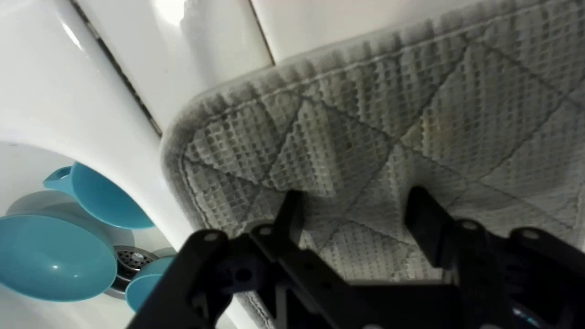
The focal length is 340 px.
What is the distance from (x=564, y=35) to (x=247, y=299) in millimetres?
188

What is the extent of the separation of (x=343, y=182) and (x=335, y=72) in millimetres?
50

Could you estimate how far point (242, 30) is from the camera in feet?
0.404

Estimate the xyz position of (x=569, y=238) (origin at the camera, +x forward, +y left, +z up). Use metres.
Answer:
(0.178, -0.145, -0.038)

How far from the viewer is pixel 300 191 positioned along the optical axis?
0.153 meters

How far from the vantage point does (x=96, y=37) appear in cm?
12.1

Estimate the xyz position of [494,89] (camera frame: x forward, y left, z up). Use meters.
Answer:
(0.130, -0.077, 0.030)

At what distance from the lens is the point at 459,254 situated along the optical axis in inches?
3.90

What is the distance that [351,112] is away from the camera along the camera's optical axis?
0.134 metres

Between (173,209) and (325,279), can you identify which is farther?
(173,209)

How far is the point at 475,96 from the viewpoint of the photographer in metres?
0.131

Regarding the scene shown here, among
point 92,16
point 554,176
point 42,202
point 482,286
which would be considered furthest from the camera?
point 42,202

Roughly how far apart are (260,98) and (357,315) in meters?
0.087

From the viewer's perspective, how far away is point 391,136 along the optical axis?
0.140 meters

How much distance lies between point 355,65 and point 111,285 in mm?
436

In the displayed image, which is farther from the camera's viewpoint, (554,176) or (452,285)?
(554,176)

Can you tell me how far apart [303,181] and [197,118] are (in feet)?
0.172

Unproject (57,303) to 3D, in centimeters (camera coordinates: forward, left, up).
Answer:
(47.1, 33.3, -19.1)

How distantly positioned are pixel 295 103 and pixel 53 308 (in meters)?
0.528

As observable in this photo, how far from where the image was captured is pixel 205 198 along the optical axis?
0.511ft

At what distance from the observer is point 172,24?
121 millimetres

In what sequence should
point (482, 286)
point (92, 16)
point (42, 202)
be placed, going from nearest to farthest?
1. point (482, 286)
2. point (92, 16)
3. point (42, 202)
